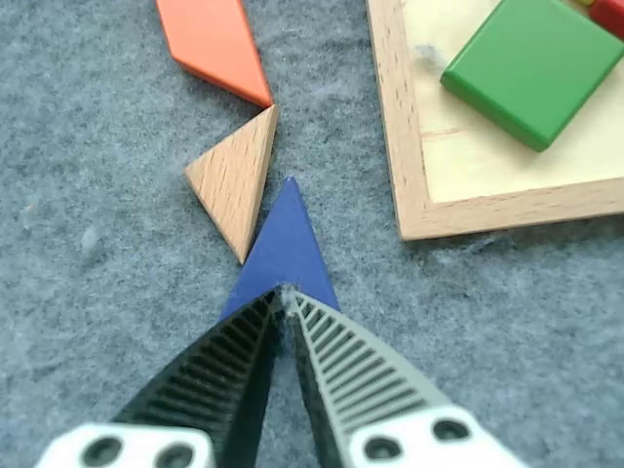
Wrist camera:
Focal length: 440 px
camera range to the dark blue triangle at column 285, row 249	5.1 inches
range to the wood triangle at column 237, row 180	5.2 inches
more distant of the surface at column 58, row 162 / the surface at column 565, row 99	the surface at column 58, row 162
the surface at column 78, row 302 range from camera	5.7 inches
the surface at column 521, row 413 distance to camera	4.9 inches
